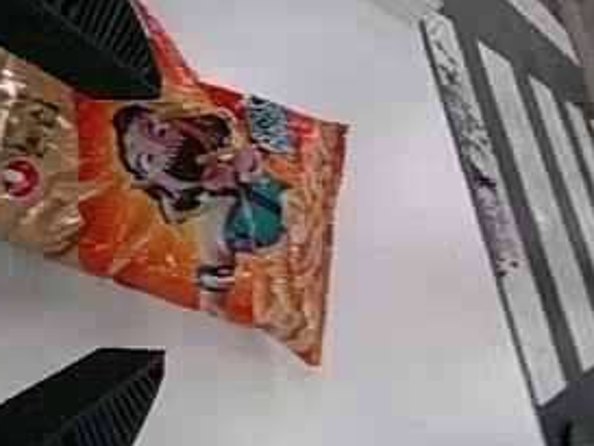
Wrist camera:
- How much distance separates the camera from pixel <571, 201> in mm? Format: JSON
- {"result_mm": 3457}
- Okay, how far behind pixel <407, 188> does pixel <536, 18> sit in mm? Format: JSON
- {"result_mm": 4158}
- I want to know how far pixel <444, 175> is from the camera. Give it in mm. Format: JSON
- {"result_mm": 545}
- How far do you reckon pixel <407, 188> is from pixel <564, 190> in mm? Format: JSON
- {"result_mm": 3532}
